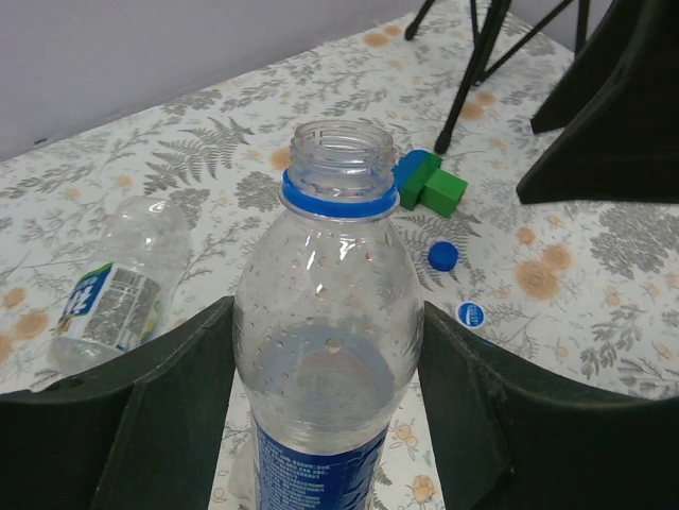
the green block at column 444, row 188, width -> 4.0 cm
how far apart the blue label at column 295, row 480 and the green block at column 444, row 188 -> 37.2 cm
